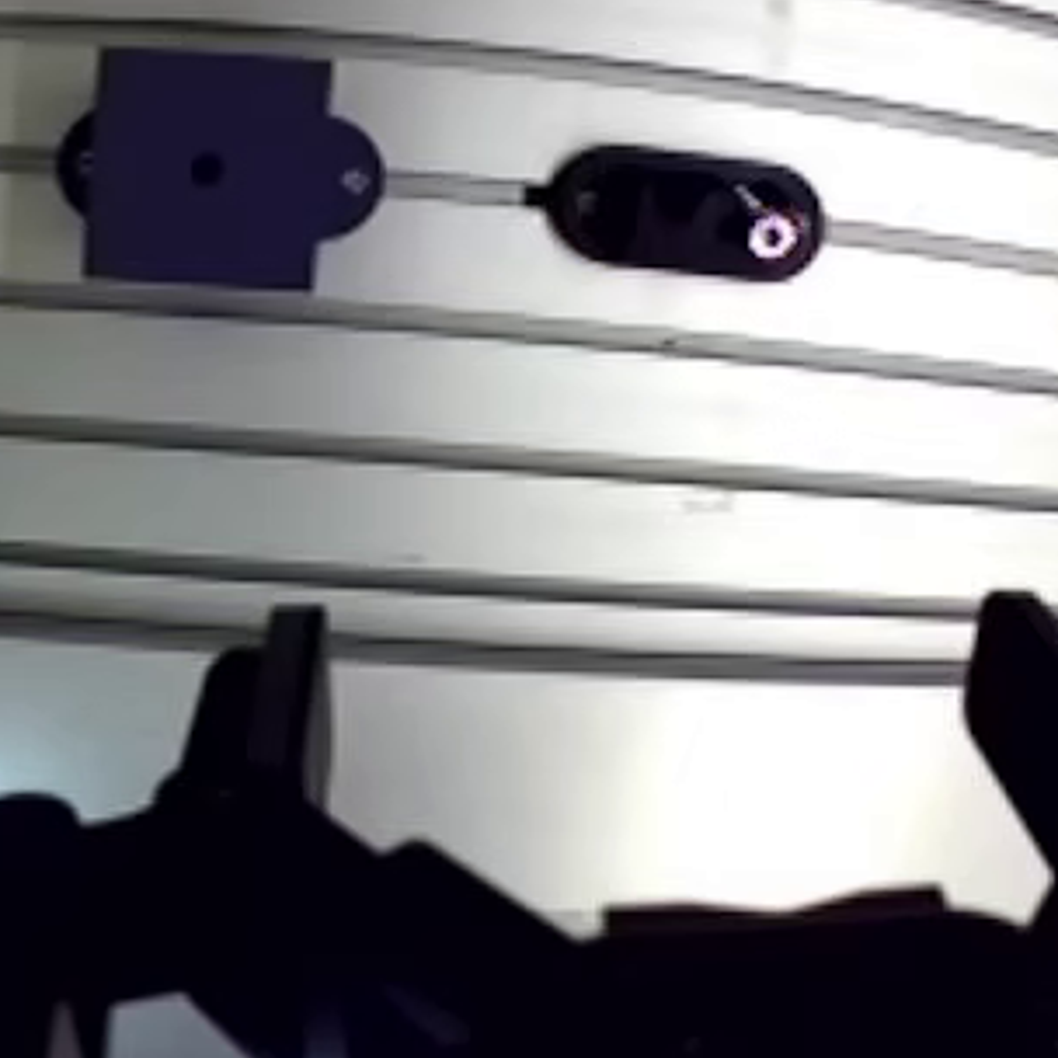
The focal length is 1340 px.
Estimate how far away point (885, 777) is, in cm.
53.7
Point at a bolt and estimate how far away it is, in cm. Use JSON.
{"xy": [777, 234], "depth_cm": 44.9}
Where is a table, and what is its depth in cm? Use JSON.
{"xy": [450, 527], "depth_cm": 51.2}
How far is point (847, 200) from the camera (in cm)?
49.5
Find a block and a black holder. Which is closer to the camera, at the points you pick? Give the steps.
Block: pixel (287, 207), depth ≈ 41.3 cm
Black holder: pixel (642, 207), depth ≈ 47.9 cm
Compare the depths: 41.3 < 47.9
Closer to the camera: block
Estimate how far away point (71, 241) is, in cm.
47.9
